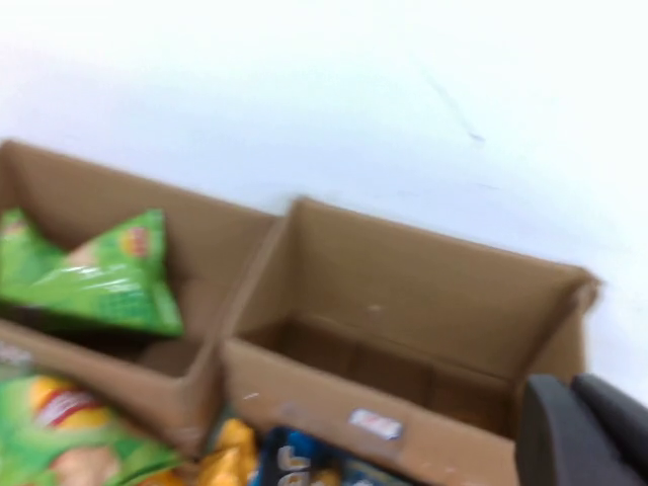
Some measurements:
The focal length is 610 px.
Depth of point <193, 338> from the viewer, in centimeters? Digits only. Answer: 68.1
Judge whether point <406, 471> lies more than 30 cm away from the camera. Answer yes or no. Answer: yes
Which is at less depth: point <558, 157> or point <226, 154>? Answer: point <558, 157>
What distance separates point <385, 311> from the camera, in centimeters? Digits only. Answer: 65.6
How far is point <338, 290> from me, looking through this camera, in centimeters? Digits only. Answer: 65.6
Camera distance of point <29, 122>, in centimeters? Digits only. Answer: 64.2
